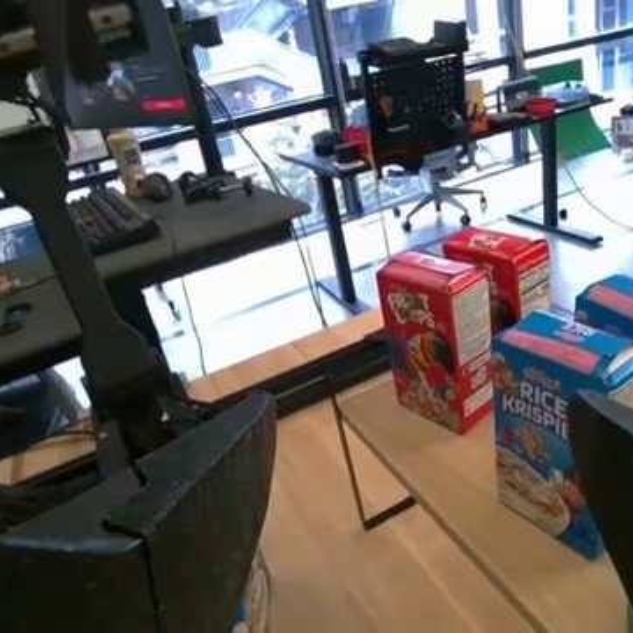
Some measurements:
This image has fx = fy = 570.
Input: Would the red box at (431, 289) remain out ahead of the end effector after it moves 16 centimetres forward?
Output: Yes
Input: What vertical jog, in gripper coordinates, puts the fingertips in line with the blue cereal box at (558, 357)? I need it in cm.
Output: 6.4 down
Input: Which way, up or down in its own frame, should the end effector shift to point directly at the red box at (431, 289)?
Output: down
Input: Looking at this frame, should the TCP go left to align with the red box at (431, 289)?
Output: No
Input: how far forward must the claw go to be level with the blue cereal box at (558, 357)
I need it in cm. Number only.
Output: 16.4
